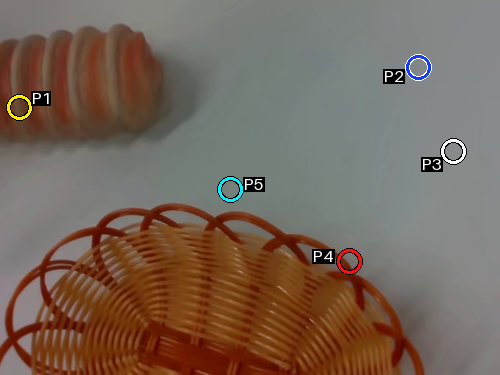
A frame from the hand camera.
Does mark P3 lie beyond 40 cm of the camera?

no

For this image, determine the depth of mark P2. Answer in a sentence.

The camera is separated from mark P2 by 25.6 cm.

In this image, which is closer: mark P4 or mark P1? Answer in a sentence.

Between mark P4 and mark P1, the one closer to the camera is mark P4.

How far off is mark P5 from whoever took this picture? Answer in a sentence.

The camera is separated from mark P5 by 25.4 cm.

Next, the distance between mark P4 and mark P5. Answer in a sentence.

distance from mark P4 to mark P5 is roughly 7.3 cm

